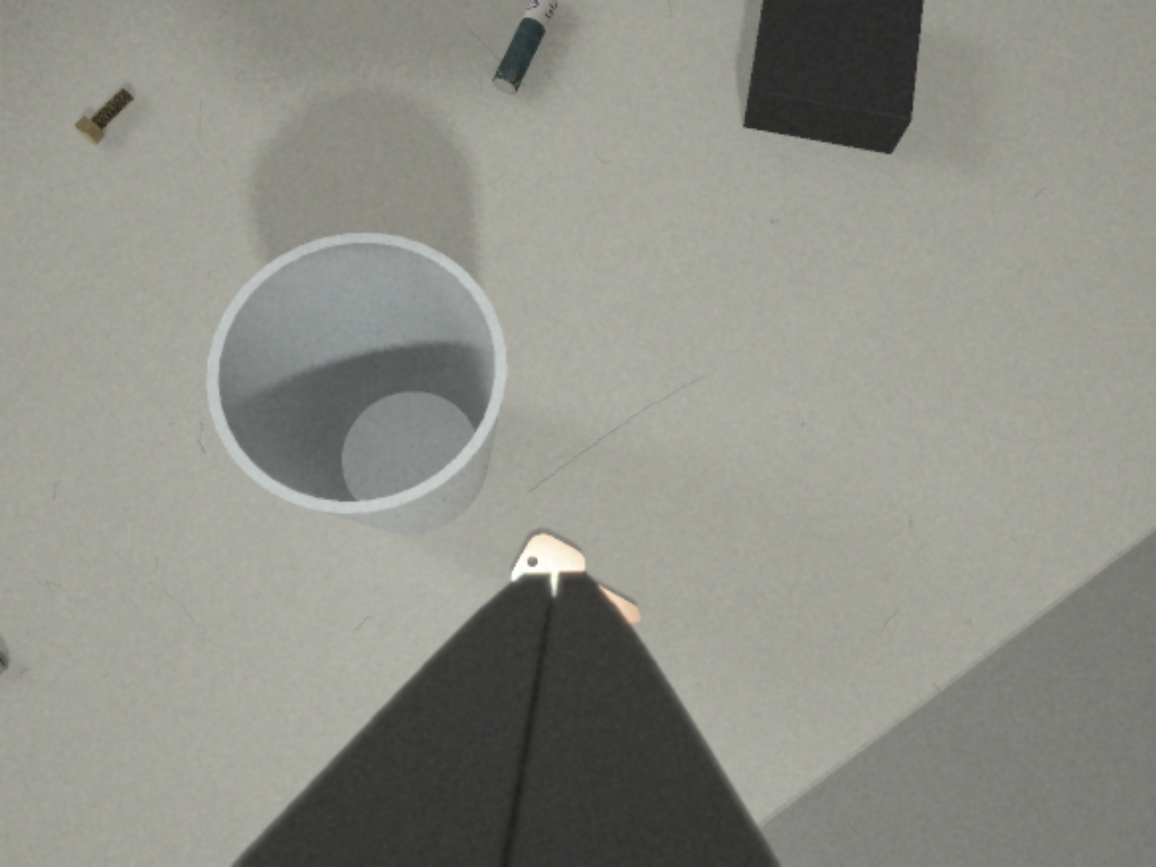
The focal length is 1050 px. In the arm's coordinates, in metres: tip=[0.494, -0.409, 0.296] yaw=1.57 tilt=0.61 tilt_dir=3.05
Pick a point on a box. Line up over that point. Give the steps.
Box: at (834, 58)
Spot straight below the gripper: (558, 663)
Error right in the picture ≈ 0.103 m
Error up in the picture ≈ 0.226 m
Picture right, in the arm's axes = (cos(yaw), sin(yaw)) = (cos(1.57), sin(1.57)) = (0.001, 1.000)
Picture up, in the arm's axes = (-sin(yaw), cos(yaw)) = (-1.000, 0.001)
Move = error right × picture right + error up × picture up = 0.103 × (0.001, 1.000) + 0.226 × (-1.000, 0.001) = (-0.226, 0.103) m
Target = tip + move = (0.494, -0.409) + (-0.226, 0.103) = (0.268, -0.306) m
Length of the move = √((-0.226)² + 0.103²) = 0.248 m
Lined up before moving (within 0.02 m)? 0.248 ≥ 0.02, so no
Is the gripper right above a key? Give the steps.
Key: at (564, 559)
Spot straight below the gripper: (558, 663)
Error right in the picture ≈ 0.001 m
Error up in the picture ≈ 0.035 m
Picture right, in the arm's axes = (cos(yaw), sin(yaw)) = (cos(1.57), sin(1.57)) = (0.001, 1.000)
Picture up, in the arm's axes = (-sin(yaw), cos(yaw)) = (-1.000, 0.001)
Move = error right × picture right + error up × picture up = 0.001 × (0.001, 1.000) + 0.035 × (-1.000, 0.001) = (-0.035, 0.001) m
Target = tip + move = (0.494, -0.409) + (-0.035, 0.001) = (0.459, -0.408) m
Length of the move = √((-0.035)² + 0.001²) = 0.035 m
Lined up (within 0.02 m)? 0.035 ≥ 0.02, so no
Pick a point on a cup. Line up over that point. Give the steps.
Cup: at (362, 382)
Spot straight below the gripper: (558, 663)
Error right in the picture ≈ -0.069 m
Error up in the picture ≈ 0.093 m
Picture right, in the arm's axes = (cos(yaw), sin(yaw)) = (cos(1.57), sin(1.57)) = (0.001, 1.000)
Picture up, in the arm's axes = (-sin(yaw), cos(yaw)) = (-1.000, 0.001)
Move = error right × picture right + error up × picture up = -0.069 × (0.001, 1.000) + 0.093 × (-1.000, 0.001) = (-0.093, -0.069) m
Target = tip + move = (0.494, -0.409) + (-0.093, -0.069) = (0.401, -0.478) m
Length of the move = √((-0.093)² + (-0.069)²) = 0.116 m
Lined up before moving (within 0.02 m)? 0.116 ≥ 0.02, so no
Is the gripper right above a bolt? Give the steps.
Bolt: at (103, 117)
Spot straight below the gripper: (558, 663)
Error right in the picture ≈ -0.176 m
Error up in the picture ≈ 0.203 m
Picture right, in the arm's axes = (cos(yaw), sin(yaw)) = (cos(1.57), sin(1.57)) = (0.001, 1.000)
Picture up, in the arm's axes = (-sin(yaw), cos(yaw)) = (-1.000, 0.001)
Move = error right × picture right + error up × picture up = -0.176 × (0.001, 1.000) + 0.203 × (-1.000, 0.001) = (-0.203, -0.176) m
Target = tip + move = (0.494, -0.409) + (-0.203, -0.176) = (0.291, -0.585) m
Length of the move = √((-0.203)² + (-0.176)²) = 0.269 m
Lined up (within 0.02 m)? 0.269 ≥ 0.02, so no
